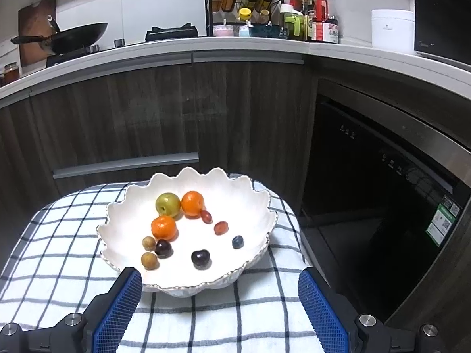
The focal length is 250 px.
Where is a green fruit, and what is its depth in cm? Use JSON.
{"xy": [167, 205], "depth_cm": 43.3}
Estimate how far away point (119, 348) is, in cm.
25.1
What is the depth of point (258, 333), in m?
0.269
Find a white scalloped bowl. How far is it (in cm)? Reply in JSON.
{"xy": [233, 201], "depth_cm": 45.5}
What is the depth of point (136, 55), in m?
0.587
